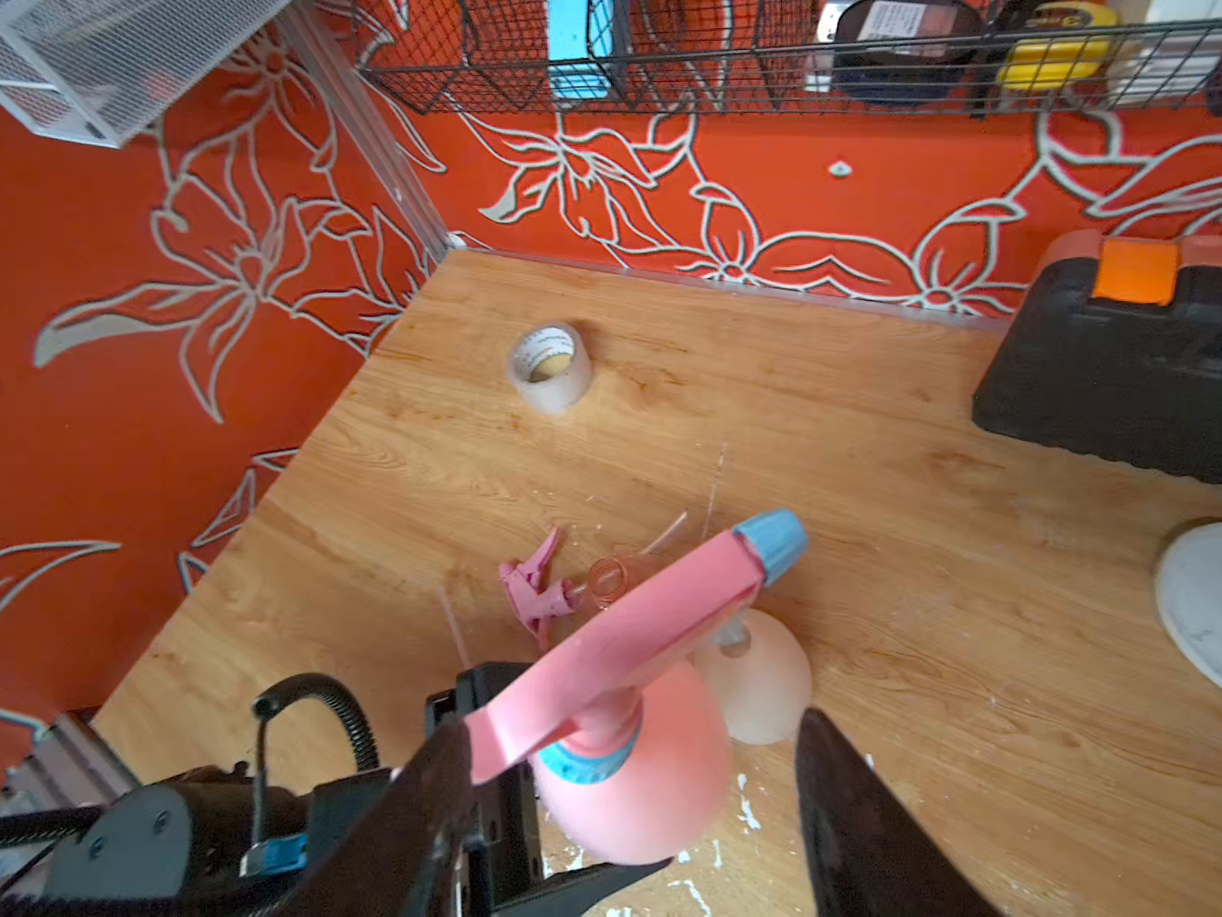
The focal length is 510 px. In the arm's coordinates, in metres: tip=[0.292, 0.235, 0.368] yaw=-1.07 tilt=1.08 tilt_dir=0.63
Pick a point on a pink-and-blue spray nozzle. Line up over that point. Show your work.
Pink-and-blue spray nozzle: at (656, 618)
Where the gripper would land: (723, 789)
Error right in the picture ≈ 0.001 m
Error up in the picture ≈ 0.023 m
Picture right, in the arm's axes = (cos(yaw), sin(yaw)) = (cos(-1.07), sin(-1.07)) = (0.480, -0.877)
Picture up, in the arm's axes = (-sin(yaw), cos(yaw)) = (0.877, 0.480)
Move = error right * picture right + error up * picture up = 0.001 * (0.480, -0.877) + 0.023 * (0.877, 0.480) = (0.021, 0.010) m
New position = tip + move = (0.292, 0.235) + (0.021, 0.010) = (0.313, 0.245) m
Length of the move = sqrt(0.021^2 + 0.010^2) = 0.023 m
Lined up before moving (within 0.02 m)? 0.023 >= 0.02, so no
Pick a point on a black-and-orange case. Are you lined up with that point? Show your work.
Black-and-orange case: at (1189, 381)
Where the gripper would land: (723, 789)
Error right in the picture ≈ 0.303 m
Error up in the picture ≈ 0.205 m
Picture right, in the arm's axes = (cos(yaw), sin(yaw)) = (cos(-1.07), sin(-1.07)) = (0.480, -0.877)
Picture up, in the arm's axes = (-sin(yaw), cos(yaw)) = (0.877, 0.480)
Move = error right * picture right + error up * picture up = 0.303 * (0.480, -0.877) + 0.205 * (0.877, 0.480) = (0.325, -0.167) m
New position = tip + move = (0.292, 0.235) + (0.325, -0.167) = (0.617, 0.068) m
Length of the move = sqrt(0.325^2 + (-0.167)^2) = 0.365 m
Lined up (within 0.02 m)? 0.365 >= 0.02, so no
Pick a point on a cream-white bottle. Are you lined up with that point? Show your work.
Cream-white bottle: at (759, 682)
Where the gripper would land: (723, 789)
Error right in the picture ≈ 0.017 m
Error up in the picture ≈ 0.054 m
Picture right, in the arm's axes = (cos(yaw), sin(yaw)) = (cos(-1.07), sin(-1.07)) = (0.480, -0.877)
Picture up, in the arm's axes = (-sin(yaw), cos(yaw)) = (0.877, 0.480)
Move = error right * picture right + error up * picture up = 0.017 * (0.480, -0.877) + 0.054 * (0.877, 0.480) = (0.056, 0.011) m
New position = tip + move = (0.292, 0.235) + (0.056, 0.011) = (0.348, 0.246) m
Length of the move = sqrt(0.056^2 + 0.011^2) = 0.057 m
Lined up (within 0.02 m)? 0.057 >= 0.02, so no
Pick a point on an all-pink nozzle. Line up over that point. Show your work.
All-pink nozzle: at (533, 591)
Where the gripper would land: (723, 789)
Error right in the picture ≈ -0.186 m
Error up in the picture ≈ 0.159 m
Picture right, in the arm's axes = (cos(yaw), sin(yaw)) = (cos(-1.07), sin(-1.07)) = (0.480, -0.877)
Picture up, in the arm's axes = (-sin(yaw), cos(yaw)) = (0.877, 0.480)
Move = error right * picture right + error up * picture up = -0.186 * (0.480, -0.877) + 0.159 * (0.877, 0.480) = (0.050, 0.239) m
New position = tip + move = (0.292, 0.235) + (0.050, 0.239) = (0.342, 0.474) m
Length of the move = sqrt(0.050^2 + 0.239^2) = 0.244 m
Lined up before moving (within 0.02 m)? 0.244 >= 0.02, so no
